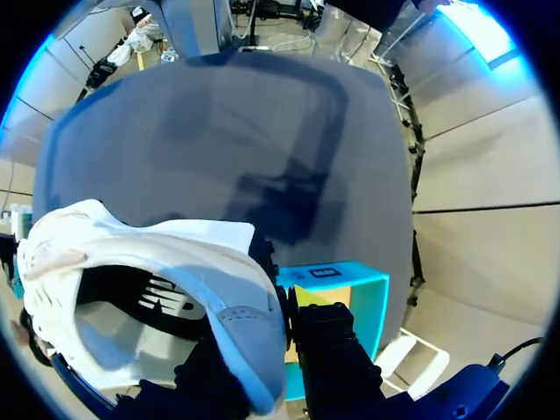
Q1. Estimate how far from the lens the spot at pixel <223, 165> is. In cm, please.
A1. 40.1 cm.

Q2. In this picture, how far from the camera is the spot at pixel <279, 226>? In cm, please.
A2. 41.0 cm.

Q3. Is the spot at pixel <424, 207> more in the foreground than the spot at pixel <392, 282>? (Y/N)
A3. N.

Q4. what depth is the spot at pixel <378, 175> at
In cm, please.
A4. 45.9 cm.

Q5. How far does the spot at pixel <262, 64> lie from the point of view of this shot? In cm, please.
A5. 43.4 cm.

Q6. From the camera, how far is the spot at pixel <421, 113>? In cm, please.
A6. 129.6 cm.

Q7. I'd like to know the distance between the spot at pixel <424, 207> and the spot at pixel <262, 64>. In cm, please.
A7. 140.3 cm.

